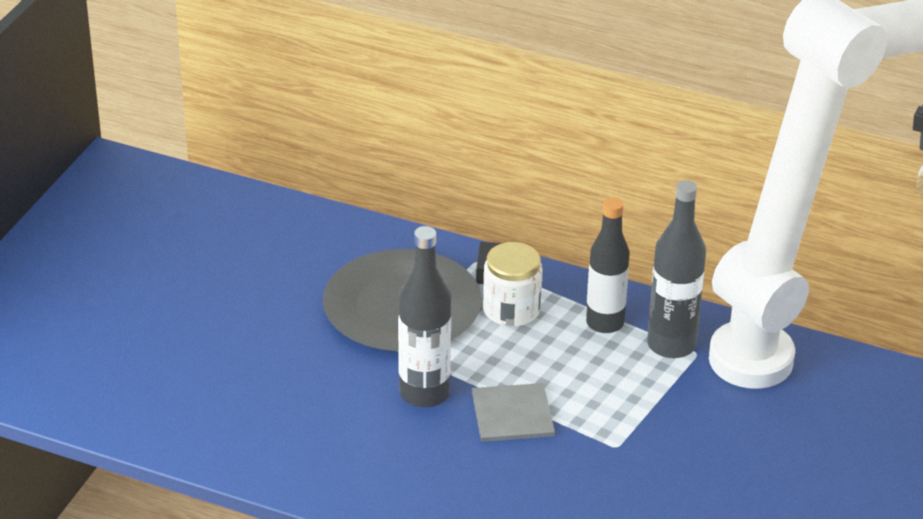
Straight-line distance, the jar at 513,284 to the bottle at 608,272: 0.15 meters.
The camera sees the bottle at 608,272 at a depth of 3.39 meters.
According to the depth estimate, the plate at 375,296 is 3.52 meters from the camera.
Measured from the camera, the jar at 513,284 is 3.42 meters away.
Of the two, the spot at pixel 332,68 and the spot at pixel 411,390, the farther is the spot at pixel 332,68.
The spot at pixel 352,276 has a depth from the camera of 3.55 meters.
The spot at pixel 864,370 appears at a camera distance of 3.41 meters.
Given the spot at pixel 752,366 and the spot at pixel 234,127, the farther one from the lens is the spot at pixel 234,127.
